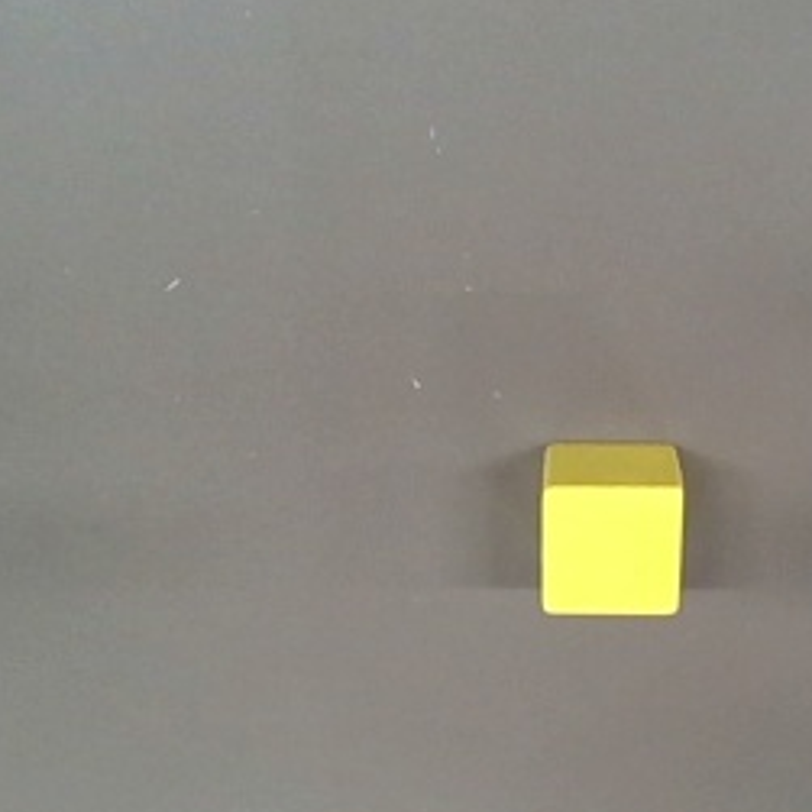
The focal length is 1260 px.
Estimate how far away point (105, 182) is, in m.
0.448
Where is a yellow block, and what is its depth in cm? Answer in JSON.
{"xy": [613, 496], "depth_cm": 43.4}
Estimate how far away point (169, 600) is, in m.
0.508
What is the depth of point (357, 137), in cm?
44.0
